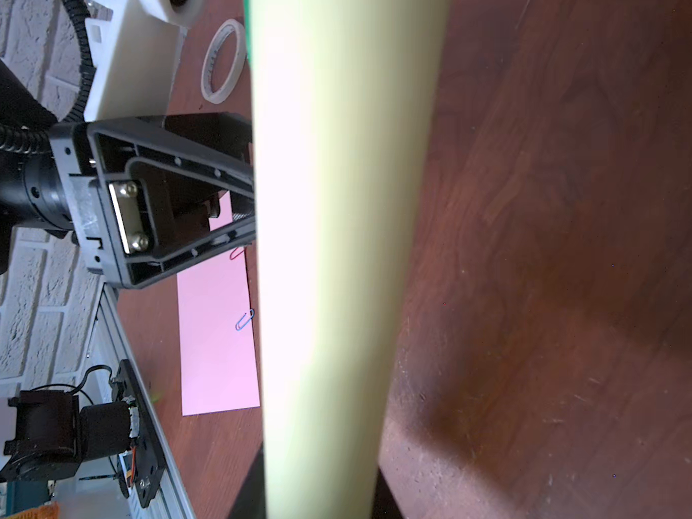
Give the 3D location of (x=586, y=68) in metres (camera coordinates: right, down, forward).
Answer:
(0.109, -0.082, 0.165)

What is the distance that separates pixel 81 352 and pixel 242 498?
806 millimetres

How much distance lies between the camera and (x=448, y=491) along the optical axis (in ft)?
0.605

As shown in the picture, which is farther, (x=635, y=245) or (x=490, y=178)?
(x=490, y=178)

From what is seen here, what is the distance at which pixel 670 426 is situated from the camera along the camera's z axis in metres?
0.138

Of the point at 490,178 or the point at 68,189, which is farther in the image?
the point at 490,178

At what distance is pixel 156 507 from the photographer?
39.0cm

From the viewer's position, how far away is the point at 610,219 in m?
0.154

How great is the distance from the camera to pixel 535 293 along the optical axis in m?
0.169

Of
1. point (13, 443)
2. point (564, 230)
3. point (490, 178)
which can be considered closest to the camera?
point (564, 230)

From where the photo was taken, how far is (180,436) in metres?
0.373

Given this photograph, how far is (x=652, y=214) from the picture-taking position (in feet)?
0.480

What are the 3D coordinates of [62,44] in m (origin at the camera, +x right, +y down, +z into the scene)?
(-0.430, -0.305, 0.474)

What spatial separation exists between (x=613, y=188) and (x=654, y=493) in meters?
0.110

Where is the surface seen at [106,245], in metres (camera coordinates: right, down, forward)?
(-0.116, -0.006, 0.154)

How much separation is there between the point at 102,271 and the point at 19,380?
71.6cm

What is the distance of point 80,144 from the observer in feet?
0.479

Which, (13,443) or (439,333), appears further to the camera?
(13,443)

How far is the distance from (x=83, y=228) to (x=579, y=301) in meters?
0.230

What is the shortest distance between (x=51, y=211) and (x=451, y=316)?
0.728 ft

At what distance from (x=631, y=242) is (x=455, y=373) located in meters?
0.094

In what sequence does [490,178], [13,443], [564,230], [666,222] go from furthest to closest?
1. [13,443]
2. [490,178]
3. [564,230]
4. [666,222]

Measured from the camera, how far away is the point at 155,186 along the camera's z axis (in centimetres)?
15.7
